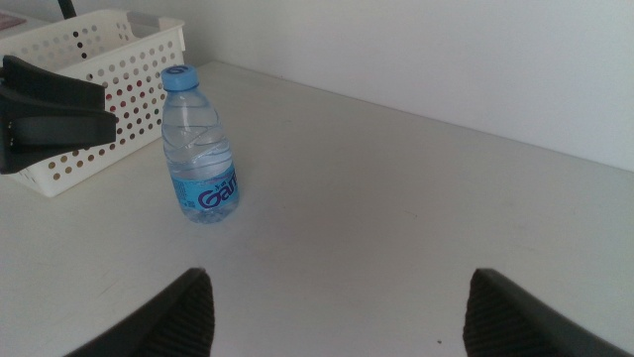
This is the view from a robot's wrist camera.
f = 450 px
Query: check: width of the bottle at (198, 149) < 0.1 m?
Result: yes
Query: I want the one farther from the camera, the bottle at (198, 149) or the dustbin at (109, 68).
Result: the dustbin
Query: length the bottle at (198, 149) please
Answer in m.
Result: 0.165 m
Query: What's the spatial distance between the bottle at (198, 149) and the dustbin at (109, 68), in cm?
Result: 19.4 cm
